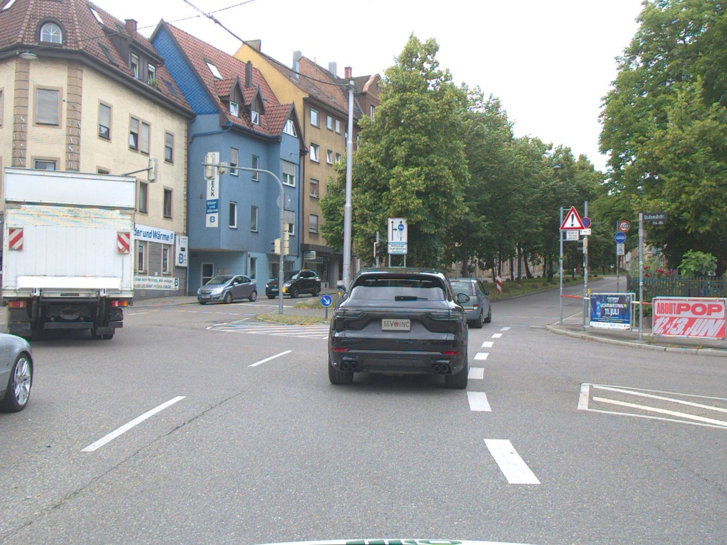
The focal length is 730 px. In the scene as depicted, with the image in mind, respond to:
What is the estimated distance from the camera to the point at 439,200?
114 feet

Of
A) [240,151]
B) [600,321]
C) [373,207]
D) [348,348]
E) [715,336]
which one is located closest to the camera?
[348,348]

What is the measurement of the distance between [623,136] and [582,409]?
116 ft

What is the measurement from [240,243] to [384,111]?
16.5m

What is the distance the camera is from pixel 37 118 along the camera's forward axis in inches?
1365

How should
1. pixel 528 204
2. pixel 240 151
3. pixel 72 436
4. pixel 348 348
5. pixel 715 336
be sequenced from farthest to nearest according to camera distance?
pixel 240 151
pixel 528 204
pixel 715 336
pixel 348 348
pixel 72 436

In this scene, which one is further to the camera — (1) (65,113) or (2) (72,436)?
(1) (65,113)

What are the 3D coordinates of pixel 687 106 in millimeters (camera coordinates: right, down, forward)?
(18026, -8819, 40764)

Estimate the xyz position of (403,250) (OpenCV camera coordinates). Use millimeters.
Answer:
(1856, -991, 34071)

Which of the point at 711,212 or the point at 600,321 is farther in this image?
the point at 711,212

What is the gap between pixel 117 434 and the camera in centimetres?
699

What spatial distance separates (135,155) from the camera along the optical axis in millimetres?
40283

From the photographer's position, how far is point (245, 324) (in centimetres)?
2532

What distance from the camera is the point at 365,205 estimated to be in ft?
115

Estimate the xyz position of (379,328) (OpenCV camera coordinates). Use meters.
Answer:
(0.21, 0.68, 9.39)

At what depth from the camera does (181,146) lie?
4539 centimetres

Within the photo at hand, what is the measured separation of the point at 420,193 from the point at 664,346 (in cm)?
1886

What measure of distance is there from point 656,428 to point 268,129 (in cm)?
4535

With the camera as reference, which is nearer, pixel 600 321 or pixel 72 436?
pixel 72 436

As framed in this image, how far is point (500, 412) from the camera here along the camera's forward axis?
8.49 metres

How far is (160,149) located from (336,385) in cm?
3597

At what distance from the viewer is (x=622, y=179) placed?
43852mm

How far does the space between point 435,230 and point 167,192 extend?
19776 millimetres
